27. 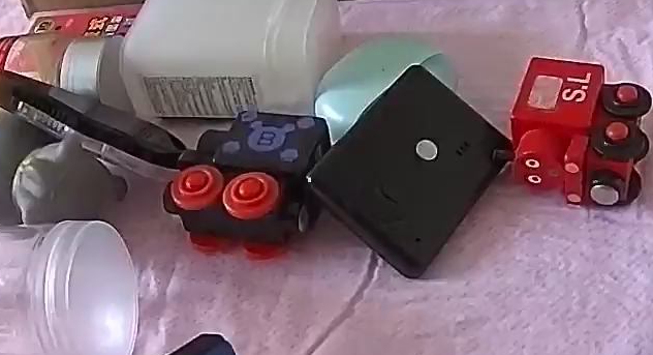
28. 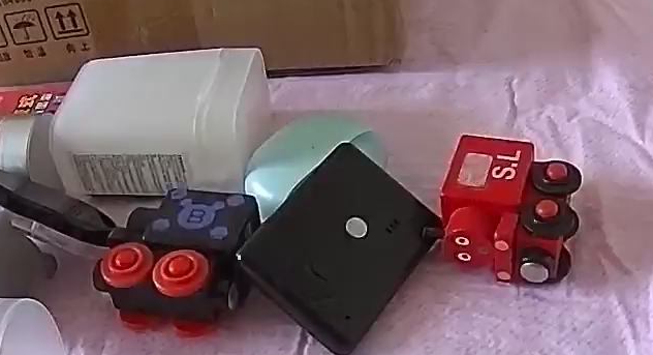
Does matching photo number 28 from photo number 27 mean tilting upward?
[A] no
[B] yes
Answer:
[B]
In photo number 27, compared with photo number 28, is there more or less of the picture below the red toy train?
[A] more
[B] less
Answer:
[A]
